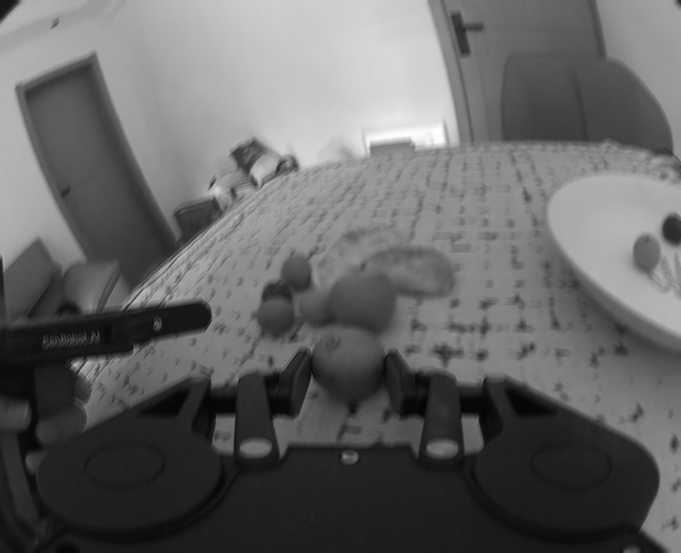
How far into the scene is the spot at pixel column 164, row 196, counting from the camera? 241 cm
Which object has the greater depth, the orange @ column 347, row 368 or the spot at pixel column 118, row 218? The spot at pixel column 118, row 218
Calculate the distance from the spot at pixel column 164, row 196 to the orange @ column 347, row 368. 293 cm
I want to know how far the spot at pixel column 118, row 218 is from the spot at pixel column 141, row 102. 99 cm
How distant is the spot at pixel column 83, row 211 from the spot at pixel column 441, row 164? 257 cm
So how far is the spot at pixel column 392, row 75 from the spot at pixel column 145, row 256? 237 cm
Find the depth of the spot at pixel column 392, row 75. 141 cm
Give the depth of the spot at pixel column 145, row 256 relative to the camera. 235 cm
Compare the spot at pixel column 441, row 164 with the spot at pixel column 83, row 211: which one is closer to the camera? The spot at pixel column 441, row 164
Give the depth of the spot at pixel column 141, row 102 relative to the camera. 190 cm
